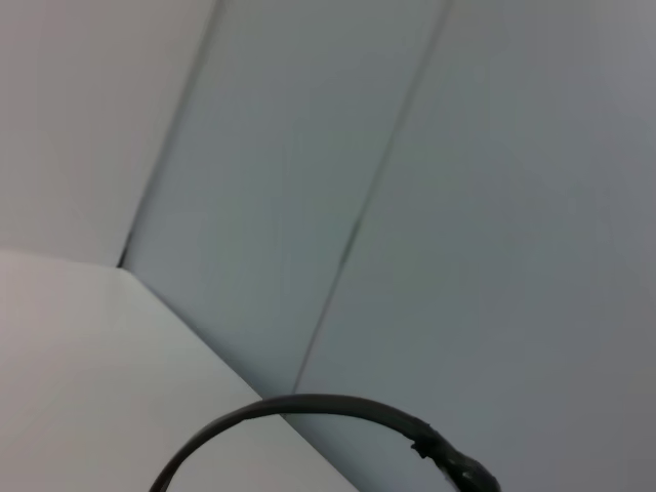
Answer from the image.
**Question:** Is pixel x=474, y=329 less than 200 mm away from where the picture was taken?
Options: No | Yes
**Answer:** No

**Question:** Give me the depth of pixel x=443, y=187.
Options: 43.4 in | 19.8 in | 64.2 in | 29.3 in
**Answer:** 19.8 in

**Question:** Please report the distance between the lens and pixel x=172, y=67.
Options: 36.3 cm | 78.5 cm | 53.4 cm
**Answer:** 78.5 cm

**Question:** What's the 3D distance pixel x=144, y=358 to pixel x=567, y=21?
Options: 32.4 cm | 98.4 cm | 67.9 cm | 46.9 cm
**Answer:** 46.9 cm

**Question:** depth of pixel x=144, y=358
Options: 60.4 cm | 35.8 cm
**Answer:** 60.4 cm

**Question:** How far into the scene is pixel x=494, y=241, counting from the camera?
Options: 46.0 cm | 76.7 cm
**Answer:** 46.0 cm

